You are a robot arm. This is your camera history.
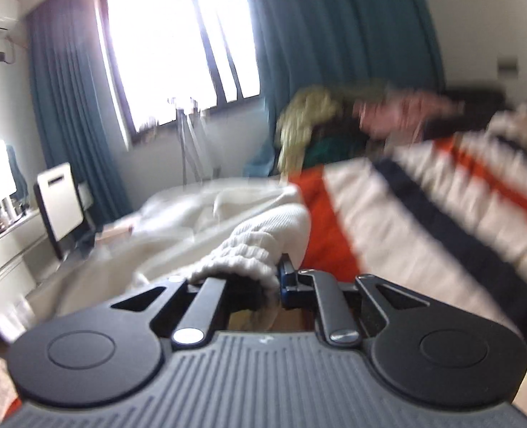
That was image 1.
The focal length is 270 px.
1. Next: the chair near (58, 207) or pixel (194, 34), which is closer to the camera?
the chair near (58, 207)
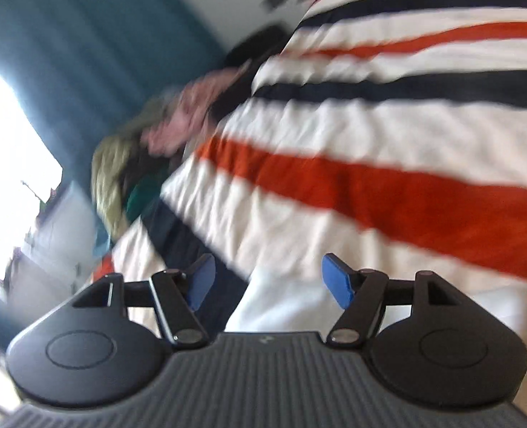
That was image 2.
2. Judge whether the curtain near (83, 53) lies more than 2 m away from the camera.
nope
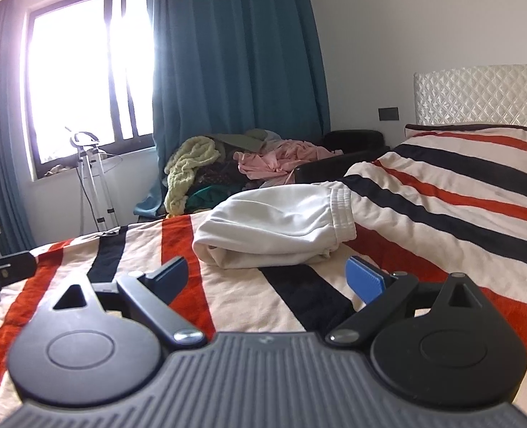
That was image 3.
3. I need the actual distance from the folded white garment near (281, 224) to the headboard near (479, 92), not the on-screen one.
1.12 m
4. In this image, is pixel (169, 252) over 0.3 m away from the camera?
yep
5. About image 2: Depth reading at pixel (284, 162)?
0.41 m
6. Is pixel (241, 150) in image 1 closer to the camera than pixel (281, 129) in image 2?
nope
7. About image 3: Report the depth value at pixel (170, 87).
1.58 m
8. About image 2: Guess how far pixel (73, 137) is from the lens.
1.24 m
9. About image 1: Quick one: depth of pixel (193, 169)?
1.69 m
